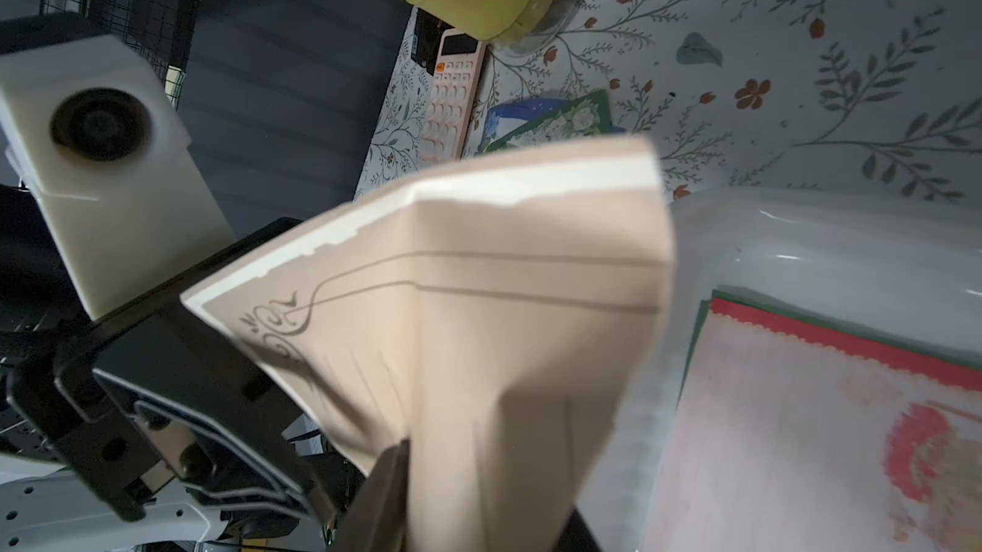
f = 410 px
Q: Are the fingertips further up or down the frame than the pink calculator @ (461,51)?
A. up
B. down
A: B.
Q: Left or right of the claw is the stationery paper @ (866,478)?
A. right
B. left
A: A.
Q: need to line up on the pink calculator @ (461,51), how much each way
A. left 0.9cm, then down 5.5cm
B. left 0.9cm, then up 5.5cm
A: B.
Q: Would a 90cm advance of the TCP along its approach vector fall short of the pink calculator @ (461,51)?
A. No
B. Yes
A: A.
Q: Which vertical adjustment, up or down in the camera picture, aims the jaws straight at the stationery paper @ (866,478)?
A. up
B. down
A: B.
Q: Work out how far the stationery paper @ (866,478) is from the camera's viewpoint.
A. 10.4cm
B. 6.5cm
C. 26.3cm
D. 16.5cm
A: D.
